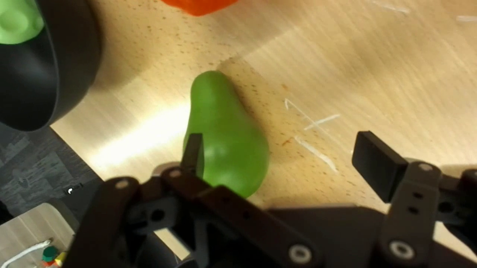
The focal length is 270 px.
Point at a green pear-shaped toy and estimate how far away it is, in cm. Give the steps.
Location: (236, 144)
Opposite edges: (191, 89), (255, 191)
Size in pixels = √((255 − 191)² + (191 − 89)²) = 120 px
True size ≈ 9.1 cm
Distance from the camera = focal length × true size / size in pixels = 270 × 9.1 / 120 = 20.5 cm
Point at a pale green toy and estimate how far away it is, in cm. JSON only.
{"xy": [22, 24], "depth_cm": 24.9}
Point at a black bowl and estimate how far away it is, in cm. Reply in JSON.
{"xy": [49, 64], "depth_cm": 28.9}
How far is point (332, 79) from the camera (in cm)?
18.4
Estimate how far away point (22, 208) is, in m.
2.54
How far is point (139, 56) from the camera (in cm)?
24.6
